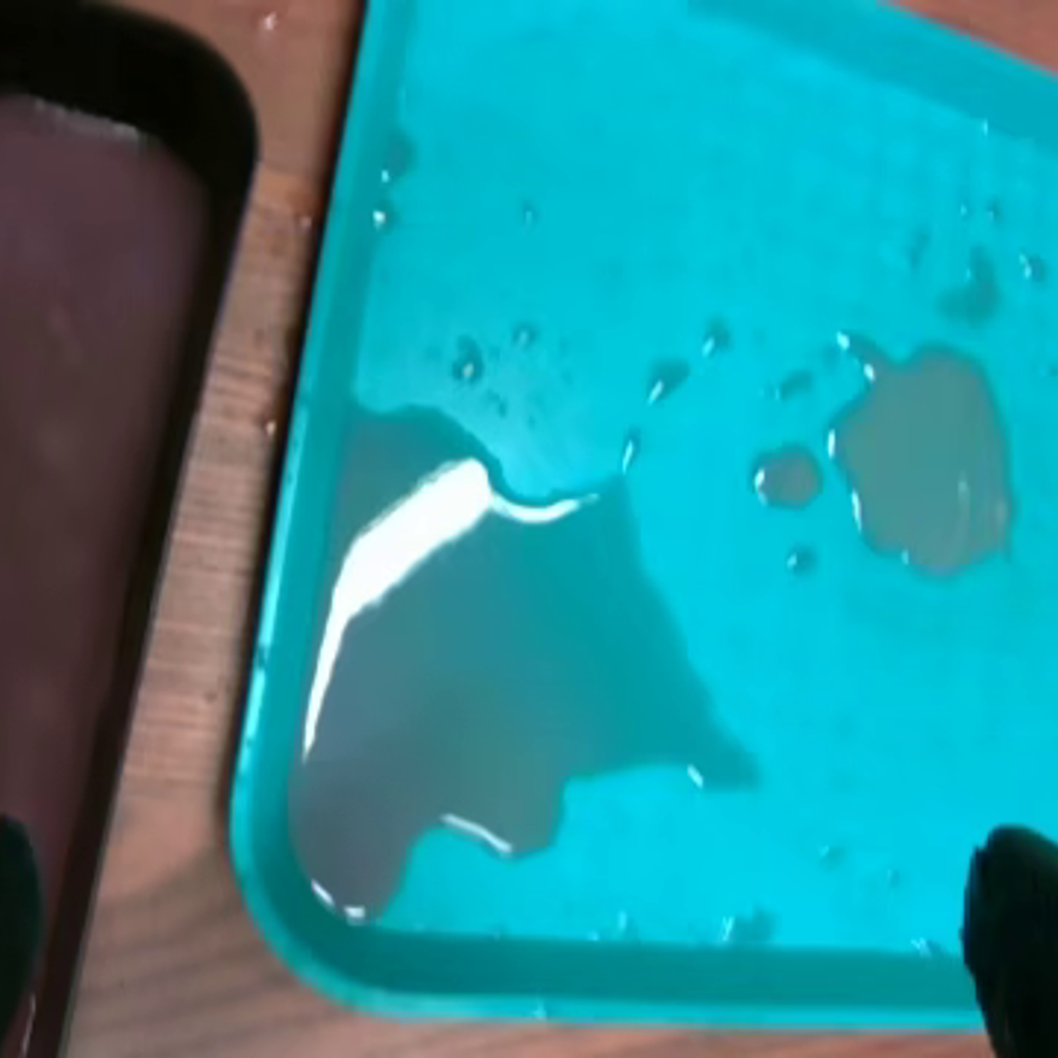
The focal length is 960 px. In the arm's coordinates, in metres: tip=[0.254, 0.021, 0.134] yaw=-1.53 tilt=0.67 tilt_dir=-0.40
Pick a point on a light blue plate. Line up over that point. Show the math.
Light blue plate: pixel (659, 177)
Spot straight below the gripper: (304, 749)
Error right in the picture ≈ 0.096 m
Error up in the picture ≈ 0.161 m
Picture right, in the arm's axes = (cos(yaw), sin(yaw)) = (cos(-1.53), sin(-1.53)) = (0.041, -0.999)
Picture up, in the arm's axes = (-sin(yaw), cos(yaw)) = (0.999, 0.041)
Move = error right * picture right + error up * picture up = 0.096 * (0.041, -0.999) + 0.161 * (0.999, 0.041) = (0.165, -0.089) m
Target = tip + move = (0.254, 0.021) + (0.165, -0.089) = (0.419, -0.068) m
Distance to move = sqrt(0.165^2 + (-0.089)^2) = 0.187 m
Lined up to begin with (within 0.02 m)? 0.187 >= 0.02, so no
